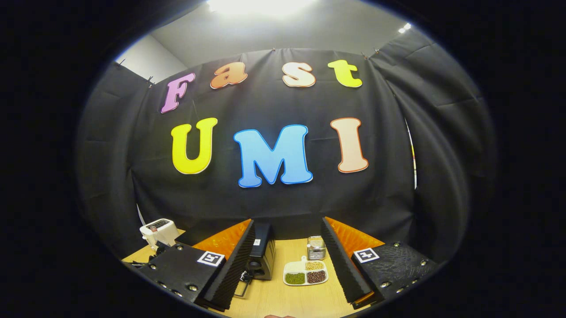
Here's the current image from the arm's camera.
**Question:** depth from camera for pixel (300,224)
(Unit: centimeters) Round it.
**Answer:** Estimated at 63 centimeters.

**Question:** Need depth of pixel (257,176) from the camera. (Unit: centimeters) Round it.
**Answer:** The depth is 63 centimeters.

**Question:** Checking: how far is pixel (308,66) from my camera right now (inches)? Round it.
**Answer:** It's about 25 inches away.

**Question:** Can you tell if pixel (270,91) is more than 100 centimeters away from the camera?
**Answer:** no

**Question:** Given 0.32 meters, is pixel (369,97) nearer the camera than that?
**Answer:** no

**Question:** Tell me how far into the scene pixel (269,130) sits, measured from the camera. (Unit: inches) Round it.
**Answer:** About 25 inches.

